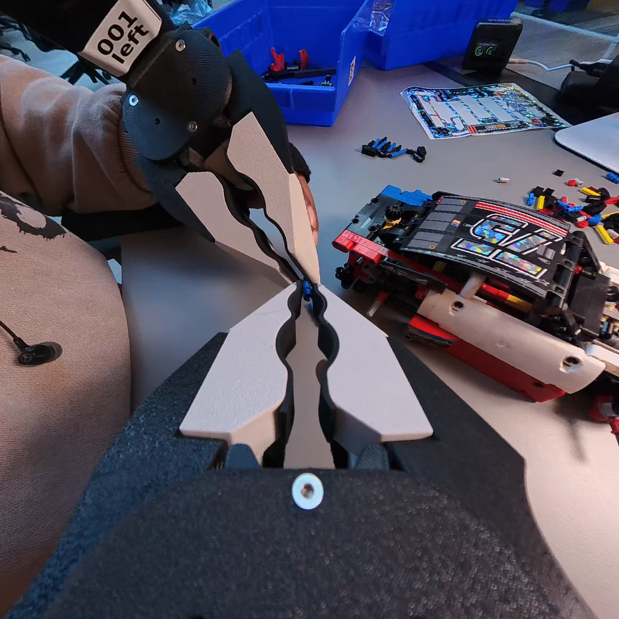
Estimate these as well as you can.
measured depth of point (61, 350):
161 millimeters
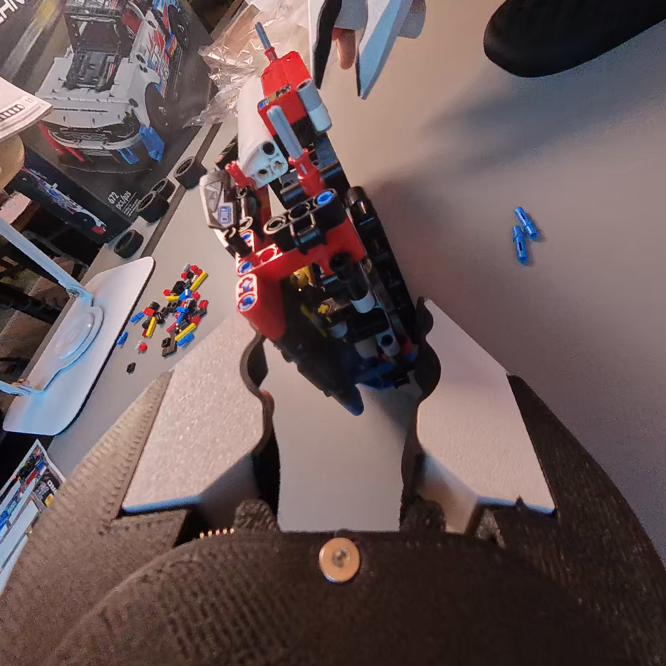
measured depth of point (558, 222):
185 millimeters
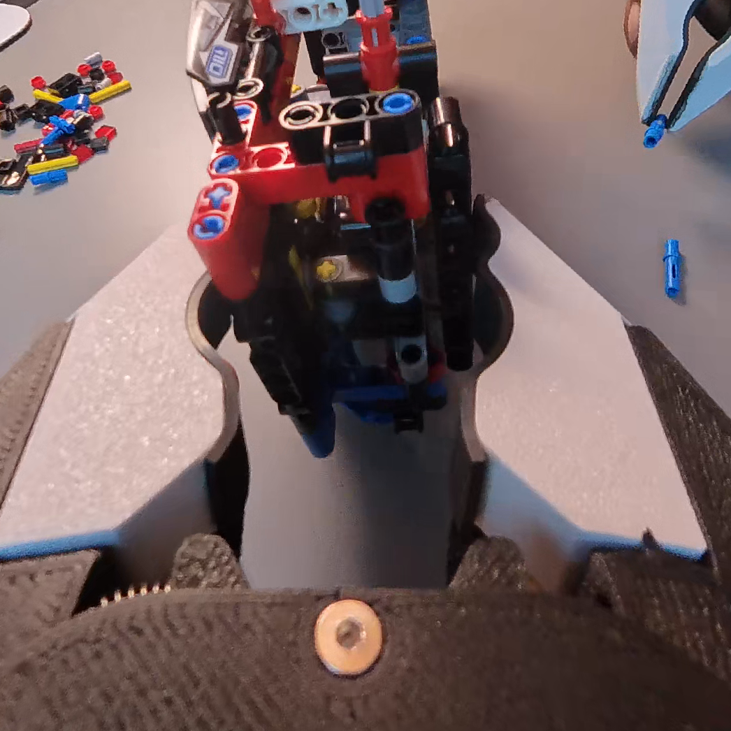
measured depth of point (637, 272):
211 millimeters
